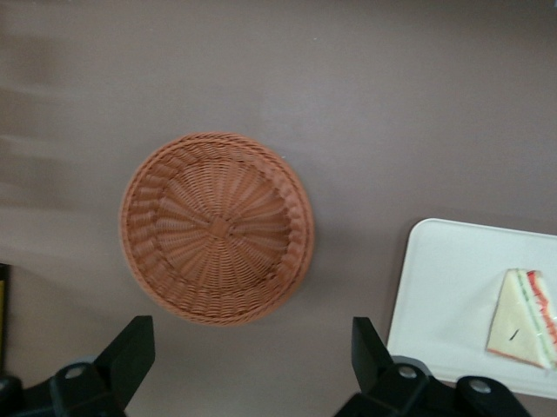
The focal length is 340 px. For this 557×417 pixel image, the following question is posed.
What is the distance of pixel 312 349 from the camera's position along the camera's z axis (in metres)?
0.572

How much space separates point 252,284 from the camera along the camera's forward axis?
0.546m

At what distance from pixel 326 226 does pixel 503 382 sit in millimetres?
393

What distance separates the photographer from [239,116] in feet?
1.729

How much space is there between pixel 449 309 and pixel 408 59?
1.304ft

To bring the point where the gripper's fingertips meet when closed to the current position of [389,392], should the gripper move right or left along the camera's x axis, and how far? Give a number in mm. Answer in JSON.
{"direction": "right", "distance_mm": 43}

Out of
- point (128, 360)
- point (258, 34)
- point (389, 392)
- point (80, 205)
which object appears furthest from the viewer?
point (80, 205)

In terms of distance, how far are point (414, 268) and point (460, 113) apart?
248 millimetres

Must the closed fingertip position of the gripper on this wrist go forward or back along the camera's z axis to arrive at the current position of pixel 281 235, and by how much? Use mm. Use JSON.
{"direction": "forward", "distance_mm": 370}

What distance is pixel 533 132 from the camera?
50.2cm

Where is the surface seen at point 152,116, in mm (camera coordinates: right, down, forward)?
(-204, -154, 536)

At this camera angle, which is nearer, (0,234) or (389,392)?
(389,392)

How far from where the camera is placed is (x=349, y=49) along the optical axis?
1.652 ft

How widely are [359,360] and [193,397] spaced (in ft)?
1.866

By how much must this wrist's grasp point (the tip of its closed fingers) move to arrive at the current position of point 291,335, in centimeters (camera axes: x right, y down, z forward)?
(3.1, 15.6, 40.7)

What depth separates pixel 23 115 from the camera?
550 mm

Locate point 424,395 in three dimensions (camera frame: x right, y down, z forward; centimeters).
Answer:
(4.1, 5.3, 9.6)

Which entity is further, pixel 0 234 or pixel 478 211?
pixel 0 234

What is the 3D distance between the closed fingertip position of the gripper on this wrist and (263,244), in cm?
37.6

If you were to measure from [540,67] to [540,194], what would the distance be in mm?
186

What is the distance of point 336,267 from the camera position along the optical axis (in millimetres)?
549

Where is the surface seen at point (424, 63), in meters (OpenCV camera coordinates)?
(0.214, -0.223, 0.500)

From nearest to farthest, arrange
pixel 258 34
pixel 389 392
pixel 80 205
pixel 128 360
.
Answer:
pixel 389 392
pixel 128 360
pixel 258 34
pixel 80 205

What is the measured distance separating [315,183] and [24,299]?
1.803 feet

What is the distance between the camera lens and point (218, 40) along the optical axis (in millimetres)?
514

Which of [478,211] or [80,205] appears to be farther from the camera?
[80,205]

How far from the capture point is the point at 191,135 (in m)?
0.480
